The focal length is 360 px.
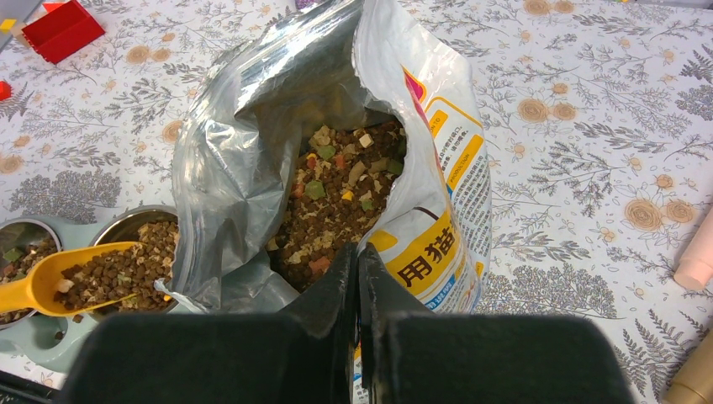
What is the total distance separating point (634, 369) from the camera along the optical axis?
1.172ft

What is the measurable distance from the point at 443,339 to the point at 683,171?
0.562 meters

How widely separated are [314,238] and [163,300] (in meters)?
0.210

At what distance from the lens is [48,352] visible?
0.353 meters

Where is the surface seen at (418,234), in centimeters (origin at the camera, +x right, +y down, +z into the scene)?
(2.5, 1.2, 15.4)

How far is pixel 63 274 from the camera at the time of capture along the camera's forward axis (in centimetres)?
34.7

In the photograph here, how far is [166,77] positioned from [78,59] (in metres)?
0.169

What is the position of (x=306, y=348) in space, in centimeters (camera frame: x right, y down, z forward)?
(-0.6, 1.6, 4.2)

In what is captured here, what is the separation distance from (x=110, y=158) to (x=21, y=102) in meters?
0.209

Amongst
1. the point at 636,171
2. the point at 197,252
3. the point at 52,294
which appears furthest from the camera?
the point at 636,171

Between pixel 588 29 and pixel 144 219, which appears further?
pixel 588 29

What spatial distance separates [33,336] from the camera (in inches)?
14.20

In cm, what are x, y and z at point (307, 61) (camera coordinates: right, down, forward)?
(-3.1, -8.5, 21.2)

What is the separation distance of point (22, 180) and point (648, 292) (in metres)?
0.798

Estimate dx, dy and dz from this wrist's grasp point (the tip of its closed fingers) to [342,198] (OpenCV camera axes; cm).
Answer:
(-1.5, -2.5, 17.8)

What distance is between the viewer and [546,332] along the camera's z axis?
0.033 metres

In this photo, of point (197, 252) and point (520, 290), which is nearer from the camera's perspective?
point (197, 252)

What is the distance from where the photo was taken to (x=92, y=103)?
21.65 inches

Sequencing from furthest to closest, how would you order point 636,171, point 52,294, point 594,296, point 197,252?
1. point 636,171
2. point 594,296
3. point 52,294
4. point 197,252

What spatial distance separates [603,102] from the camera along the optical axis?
0.485 m

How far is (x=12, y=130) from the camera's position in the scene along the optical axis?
21.25 inches

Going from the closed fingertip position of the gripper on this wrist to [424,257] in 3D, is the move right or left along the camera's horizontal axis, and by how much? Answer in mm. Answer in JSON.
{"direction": "right", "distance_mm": 28}

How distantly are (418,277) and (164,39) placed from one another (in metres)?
0.637

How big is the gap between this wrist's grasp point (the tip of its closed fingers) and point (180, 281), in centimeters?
9.2

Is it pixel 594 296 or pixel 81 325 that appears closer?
pixel 81 325

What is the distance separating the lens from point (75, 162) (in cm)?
50.8

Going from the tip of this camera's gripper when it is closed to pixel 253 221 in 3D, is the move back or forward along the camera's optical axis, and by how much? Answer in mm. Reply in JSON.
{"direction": "forward", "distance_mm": 101}
